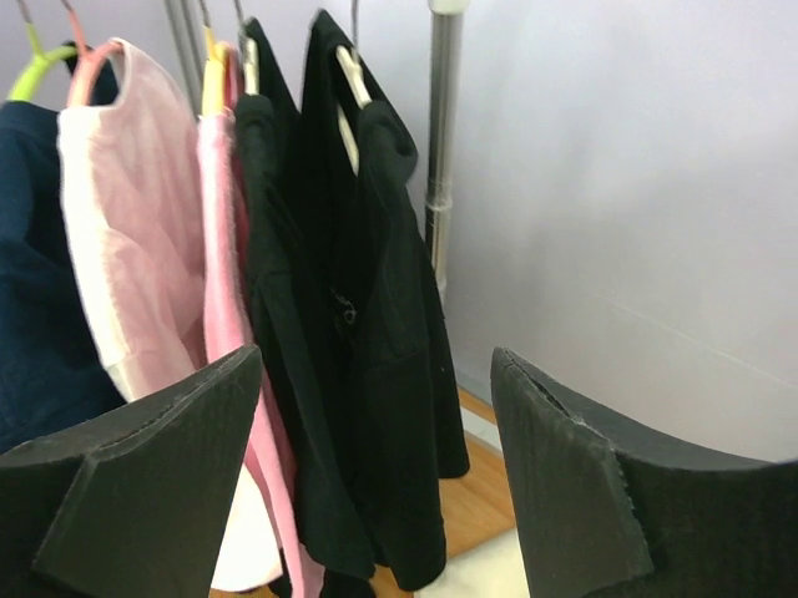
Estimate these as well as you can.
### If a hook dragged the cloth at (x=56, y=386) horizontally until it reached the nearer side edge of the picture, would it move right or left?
left

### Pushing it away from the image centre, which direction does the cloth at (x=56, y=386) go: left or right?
left

